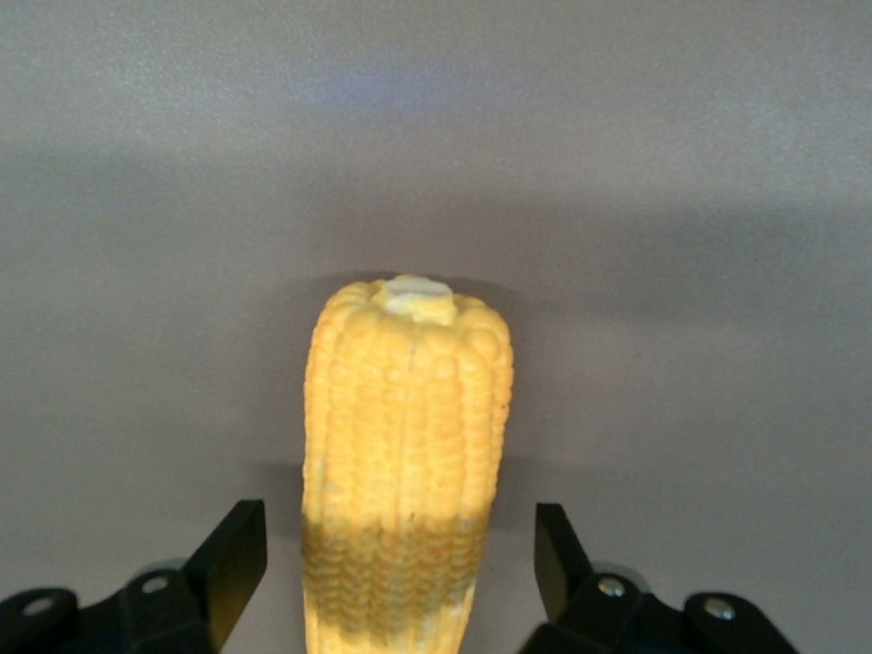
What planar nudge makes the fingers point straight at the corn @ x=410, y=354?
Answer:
Move 0.4 centimeters to the right and 6.0 centimeters up to align with the corn @ x=410, y=354.
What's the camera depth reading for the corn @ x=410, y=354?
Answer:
It's roughly 11.3 centimeters from the lens.
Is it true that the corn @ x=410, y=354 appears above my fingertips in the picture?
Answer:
Yes.
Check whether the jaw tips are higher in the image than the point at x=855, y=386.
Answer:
No.
